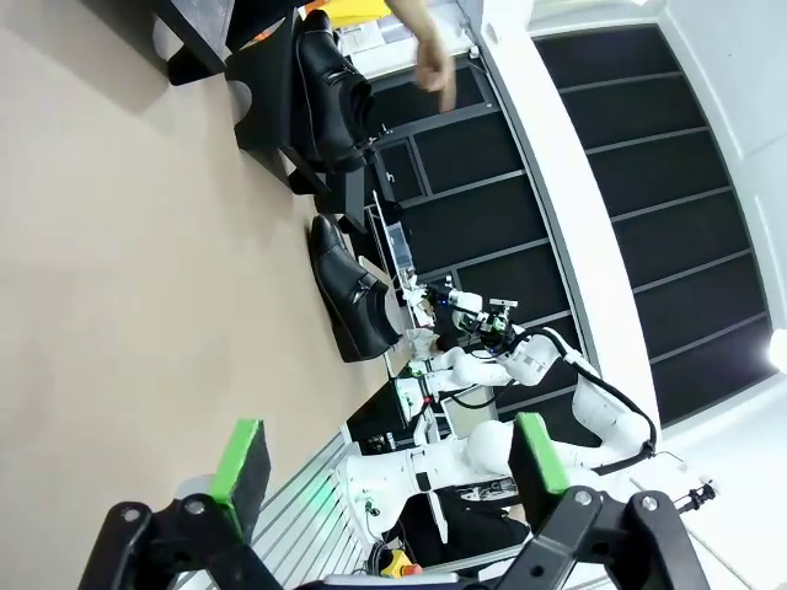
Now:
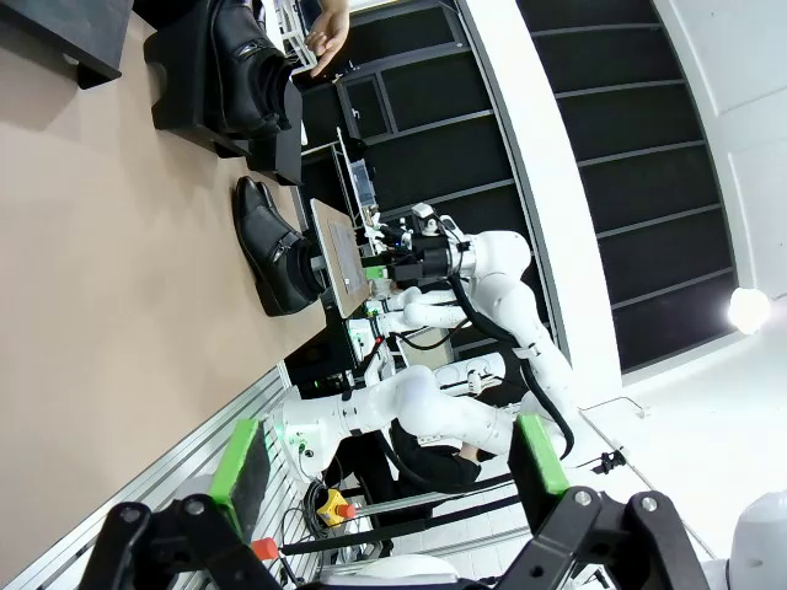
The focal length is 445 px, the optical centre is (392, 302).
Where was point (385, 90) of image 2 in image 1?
[418, 153]
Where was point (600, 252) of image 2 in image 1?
[637, 307]
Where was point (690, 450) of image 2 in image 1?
[735, 498]
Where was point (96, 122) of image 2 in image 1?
[186, 124]
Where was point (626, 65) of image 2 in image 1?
[651, 117]
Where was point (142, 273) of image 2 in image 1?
[234, 294]
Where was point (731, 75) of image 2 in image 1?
[752, 117]
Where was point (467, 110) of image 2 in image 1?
[500, 170]
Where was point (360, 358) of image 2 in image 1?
[409, 418]
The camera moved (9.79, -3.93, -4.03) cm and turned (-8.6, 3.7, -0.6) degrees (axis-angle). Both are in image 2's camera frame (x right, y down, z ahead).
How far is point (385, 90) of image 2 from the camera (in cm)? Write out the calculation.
In image 1: (418, 153)
Lens distortion: too large to triangulate
Depth by eye ~ 503.3 cm
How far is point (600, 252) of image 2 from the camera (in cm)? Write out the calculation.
In image 1: (637, 307)
Lens distortion: too large to triangulate
Depth by eye ~ 489.8 cm
